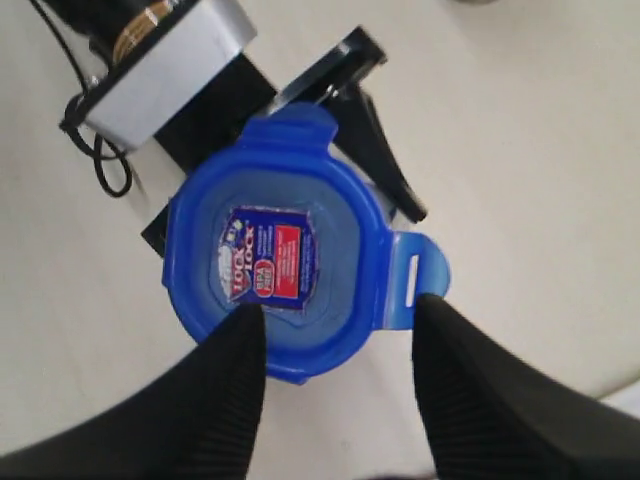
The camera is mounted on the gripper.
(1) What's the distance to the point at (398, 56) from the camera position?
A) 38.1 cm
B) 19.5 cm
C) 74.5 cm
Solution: A)
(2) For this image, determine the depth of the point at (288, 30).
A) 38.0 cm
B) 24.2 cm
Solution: A)
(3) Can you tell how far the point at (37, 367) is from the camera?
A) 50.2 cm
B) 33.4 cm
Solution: B)
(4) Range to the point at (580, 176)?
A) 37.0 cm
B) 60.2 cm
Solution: A)
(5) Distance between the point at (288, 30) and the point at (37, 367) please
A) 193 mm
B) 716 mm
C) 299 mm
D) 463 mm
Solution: C)
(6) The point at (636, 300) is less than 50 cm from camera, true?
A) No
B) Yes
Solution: B)
